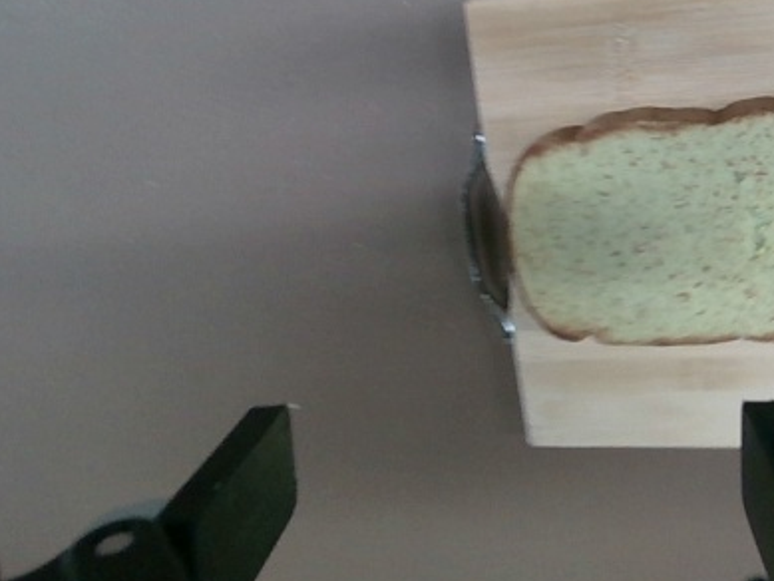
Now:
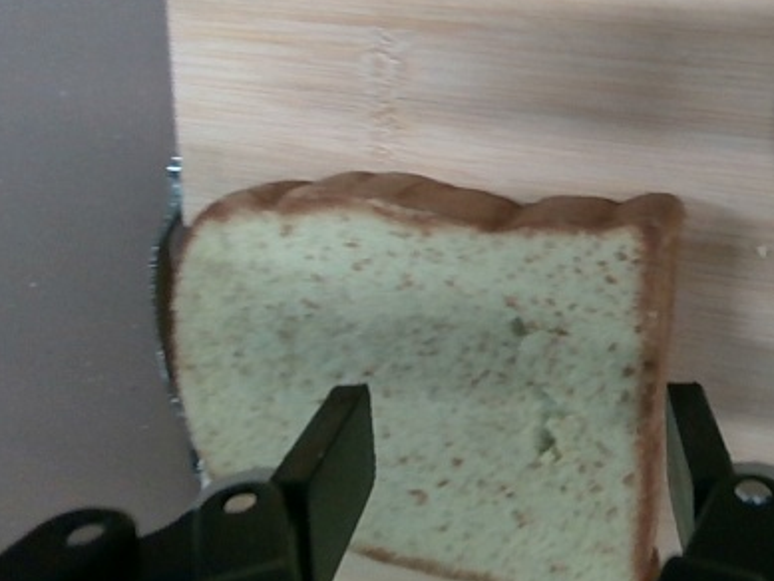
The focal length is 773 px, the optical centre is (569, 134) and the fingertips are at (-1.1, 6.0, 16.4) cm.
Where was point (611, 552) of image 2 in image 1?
out of view
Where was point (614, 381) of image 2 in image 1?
out of view
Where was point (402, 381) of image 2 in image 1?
[667, 226]
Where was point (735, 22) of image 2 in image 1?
out of view
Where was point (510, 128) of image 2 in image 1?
[704, 67]
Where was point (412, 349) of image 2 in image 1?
[672, 205]
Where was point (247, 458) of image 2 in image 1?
[568, 303]
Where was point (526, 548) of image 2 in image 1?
[754, 310]
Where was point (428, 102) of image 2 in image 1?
[651, 61]
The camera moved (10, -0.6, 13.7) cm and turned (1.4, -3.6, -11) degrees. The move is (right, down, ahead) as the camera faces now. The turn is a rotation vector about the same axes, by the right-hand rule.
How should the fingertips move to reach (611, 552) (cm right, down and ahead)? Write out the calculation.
In image 1: out of view, so can't triangulate
Depth by eye ~ 19.9 cm
Right of the camera = (x - centre x) * depth / focal length = (611 - 569) * 19.9 / 773 = 1.1 cm
Down from the camera = (y - centre y) * depth / focal length = (552 - 134) * 19.9 / 773 = 10.8 cm
Offset = (right, down, depth) - fingertips = (1.1, 10.8, 19.9) - (-1.1, 6.0, 16.4) = (2.2, 4.8, 3.5) cm
If I closed now, would that point be between the fingertips? no
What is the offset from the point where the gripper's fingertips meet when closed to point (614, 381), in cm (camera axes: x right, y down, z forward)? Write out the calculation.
In image 1: out of view, so can't triangulate
Depth by eye ~ 18.8 cm
Right of the camera = (x - centre x) * depth / focal length = (614 - 569) * 18.8 / 773 = 1.1 cm
Down from the camera = (y - centre y) * depth / focal length = (381 - 134) * 18.8 / 773 = 6.0 cm
Offset = (right, down, depth) - fingertips = (1.1, 6.0, 18.8) - (-1.1, 6.0, 16.4) = (2.2, 0.0, 2.4) cm
If I closed now, would that point be between the fingertips? no
